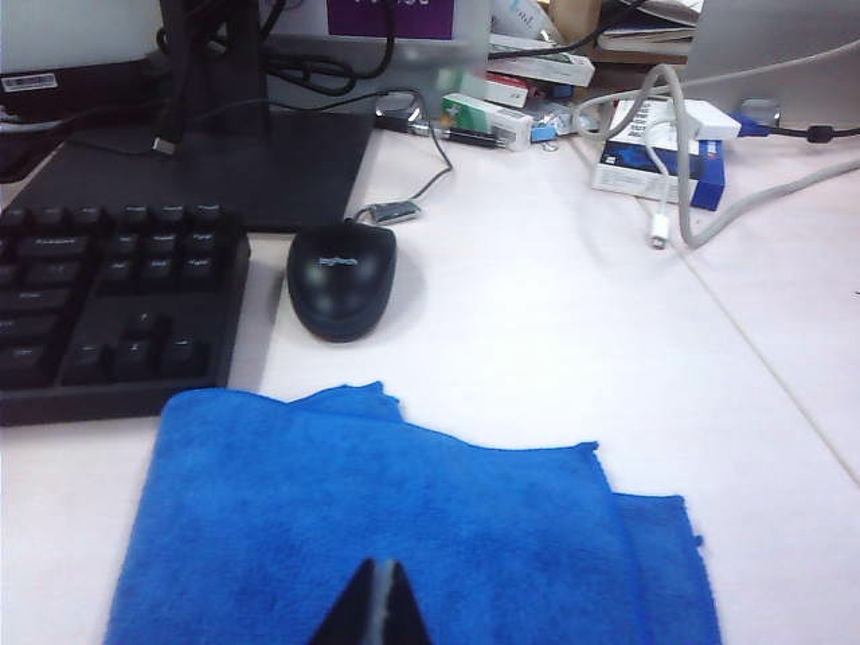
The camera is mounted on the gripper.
how far ahead of the gripper tips is the rag along its axis
Answer in cm. Roughly is fine.
Approx. 10 centimeters
Is the tool tip left of the black keyboard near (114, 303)? Answer yes or no.
No
How far must you still advance to be level with the black keyboard? Answer in cm. Roughly is fine.
Approx. 20 centimeters
